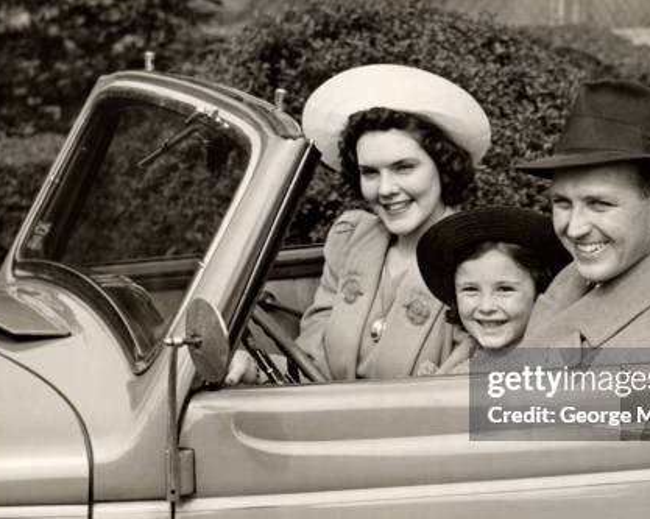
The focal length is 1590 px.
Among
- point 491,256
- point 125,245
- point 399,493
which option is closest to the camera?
point 399,493

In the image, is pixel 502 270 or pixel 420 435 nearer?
pixel 420 435

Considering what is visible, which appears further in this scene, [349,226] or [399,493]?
[349,226]

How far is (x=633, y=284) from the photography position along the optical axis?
297 cm

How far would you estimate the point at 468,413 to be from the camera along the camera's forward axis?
2720 mm

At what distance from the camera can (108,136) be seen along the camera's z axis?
3.58 meters

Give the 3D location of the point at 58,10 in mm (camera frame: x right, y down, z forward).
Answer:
(-1373, -1285, 8258)

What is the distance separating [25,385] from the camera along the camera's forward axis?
9.45 feet

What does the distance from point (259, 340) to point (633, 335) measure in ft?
3.51

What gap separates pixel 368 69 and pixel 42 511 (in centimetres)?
145

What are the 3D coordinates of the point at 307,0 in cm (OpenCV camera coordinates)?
(-8, -116, 716)

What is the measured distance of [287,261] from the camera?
4.14 m

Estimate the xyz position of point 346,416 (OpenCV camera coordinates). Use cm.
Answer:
(4, 27, 274)

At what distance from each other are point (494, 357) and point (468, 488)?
0.55 meters

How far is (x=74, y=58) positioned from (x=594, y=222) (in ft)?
18.8

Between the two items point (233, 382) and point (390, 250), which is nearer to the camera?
point (233, 382)

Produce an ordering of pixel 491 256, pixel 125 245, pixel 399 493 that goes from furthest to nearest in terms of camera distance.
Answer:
pixel 125 245
pixel 491 256
pixel 399 493

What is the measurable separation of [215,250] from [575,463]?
74 centimetres

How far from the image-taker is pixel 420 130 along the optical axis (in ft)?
11.8

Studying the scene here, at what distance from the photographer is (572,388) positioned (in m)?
2.71

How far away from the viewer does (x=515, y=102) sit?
611 cm

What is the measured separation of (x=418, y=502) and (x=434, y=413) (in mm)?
158

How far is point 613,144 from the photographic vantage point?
3014 mm
